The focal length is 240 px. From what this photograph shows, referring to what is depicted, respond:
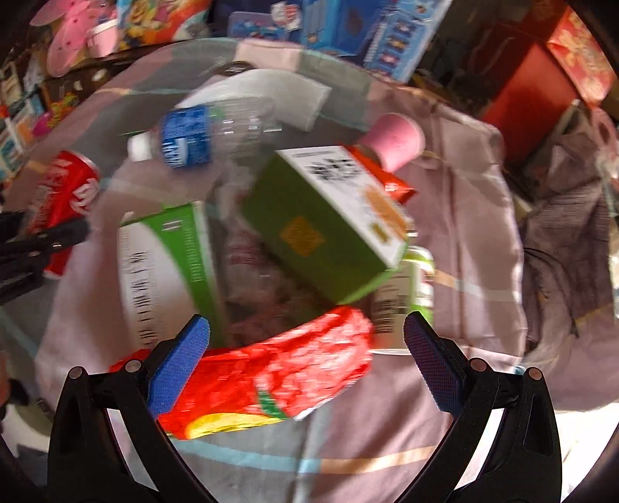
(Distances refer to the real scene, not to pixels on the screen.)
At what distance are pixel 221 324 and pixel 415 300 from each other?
0.14 m

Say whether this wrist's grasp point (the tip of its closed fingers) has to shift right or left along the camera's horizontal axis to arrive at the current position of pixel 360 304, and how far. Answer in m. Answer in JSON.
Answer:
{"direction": "right", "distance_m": 0.045}

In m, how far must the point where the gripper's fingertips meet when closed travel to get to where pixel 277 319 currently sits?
0.04

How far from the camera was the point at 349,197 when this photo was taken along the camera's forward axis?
14.4 cm

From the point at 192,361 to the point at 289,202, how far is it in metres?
0.10

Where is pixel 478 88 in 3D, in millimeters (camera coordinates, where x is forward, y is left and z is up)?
(409, -475, 446)

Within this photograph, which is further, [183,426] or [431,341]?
[183,426]

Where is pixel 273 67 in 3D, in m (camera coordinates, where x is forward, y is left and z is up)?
(0.373, 0.065, 0.367)

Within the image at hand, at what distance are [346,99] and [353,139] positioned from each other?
0.401 feet

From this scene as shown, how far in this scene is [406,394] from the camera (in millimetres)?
178

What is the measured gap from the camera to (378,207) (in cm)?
16.2

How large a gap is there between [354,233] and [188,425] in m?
0.16

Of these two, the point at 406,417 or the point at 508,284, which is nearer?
the point at 406,417

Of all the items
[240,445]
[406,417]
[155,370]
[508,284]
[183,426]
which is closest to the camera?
[155,370]

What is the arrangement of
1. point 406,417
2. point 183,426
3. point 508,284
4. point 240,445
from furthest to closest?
point 508,284
point 406,417
point 240,445
point 183,426

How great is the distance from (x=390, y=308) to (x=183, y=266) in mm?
155

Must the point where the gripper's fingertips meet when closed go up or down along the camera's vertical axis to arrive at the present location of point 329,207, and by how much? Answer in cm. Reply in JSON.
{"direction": "up", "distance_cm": 5.9}

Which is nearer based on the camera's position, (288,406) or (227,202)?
(288,406)

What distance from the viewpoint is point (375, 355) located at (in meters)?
0.19

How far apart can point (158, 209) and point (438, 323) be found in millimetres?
308

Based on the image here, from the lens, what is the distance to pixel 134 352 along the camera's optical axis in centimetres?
12.2

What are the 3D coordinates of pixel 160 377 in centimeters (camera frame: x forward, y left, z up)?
(6.2, 5.0, -4.4)

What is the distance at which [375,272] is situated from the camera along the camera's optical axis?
130 millimetres

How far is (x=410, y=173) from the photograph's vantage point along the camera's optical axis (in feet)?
1.00

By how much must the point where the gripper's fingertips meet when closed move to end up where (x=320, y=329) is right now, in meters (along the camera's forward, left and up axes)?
(0.009, -0.007, -0.012)

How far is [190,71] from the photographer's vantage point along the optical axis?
12.94 inches

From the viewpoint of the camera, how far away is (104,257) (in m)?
0.17
